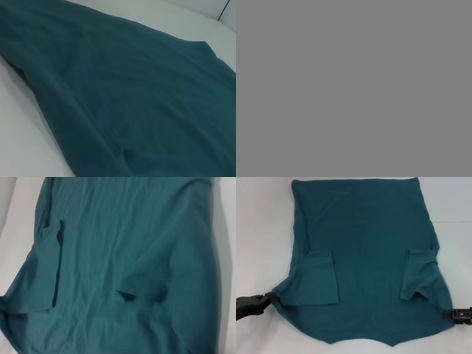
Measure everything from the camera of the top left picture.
Operator: closer one? pixel (x=126, y=51) / pixel (x=235, y=147)
Robot: Pixel (x=235, y=147)
Operator: Tell me how far into the scene pixel (x=171, y=146) sits, measured from the camera. (Unit: inches)
Robot: About 16.5 inches
Operator: For this image, determine the depth of the cloth at (x=148, y=130). (Unit: inches)
Robot: About 16.9 inches
Operator: From where the camera stands, is pixel (x=186, y=78) or pixel (x=26, y=23) closer?
Robot: Pixel (x=26, y=23)
Operator: Find the depth of pixel (x=166, y=105). (Unit: inches)
Robot: About 20.1 inches
Operator: How far do you reckon the cloth at (x=148, y=130) is from pixel (x=128, y=52) in inches?
Robot: About 8.7 inches
Operator: Tell me if pixel (x=128, y=52) is nearer to the camera than 10 inches.
Robot: No
